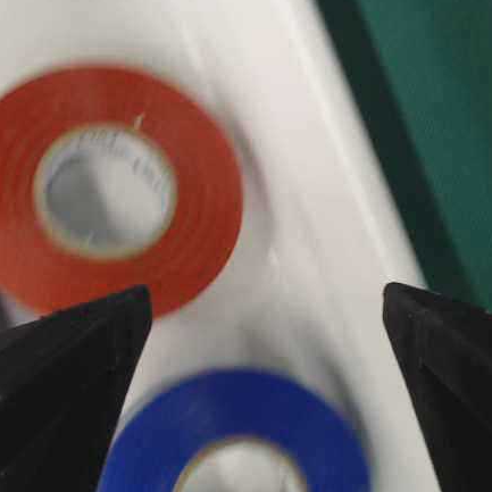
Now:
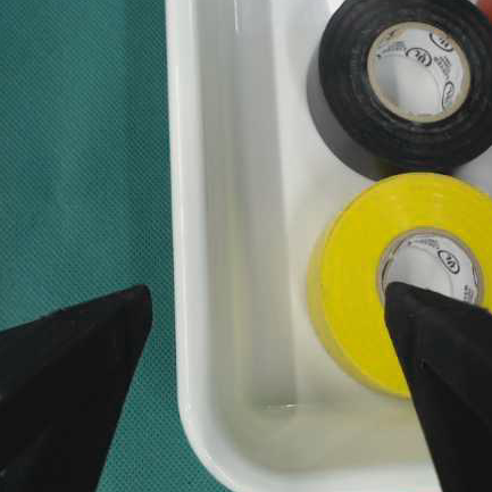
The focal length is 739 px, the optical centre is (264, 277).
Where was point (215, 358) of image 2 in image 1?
out of view
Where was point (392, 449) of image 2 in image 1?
out of view
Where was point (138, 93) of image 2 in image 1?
out of view
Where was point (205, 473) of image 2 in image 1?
out of view
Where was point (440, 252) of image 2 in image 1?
out of view
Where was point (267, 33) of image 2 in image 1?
out of view
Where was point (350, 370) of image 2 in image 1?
out of view
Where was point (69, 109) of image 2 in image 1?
out of view
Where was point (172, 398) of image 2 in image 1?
out of view
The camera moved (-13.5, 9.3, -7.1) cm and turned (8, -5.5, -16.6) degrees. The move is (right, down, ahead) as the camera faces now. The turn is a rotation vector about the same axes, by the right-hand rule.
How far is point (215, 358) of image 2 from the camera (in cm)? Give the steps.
In image 1: out of view, so can't triangulate
Depth ≈ 20.1 cm
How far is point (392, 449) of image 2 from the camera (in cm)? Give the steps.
In image 1: out of view, so can't triangulate
Depth ≈ 21.4 cm
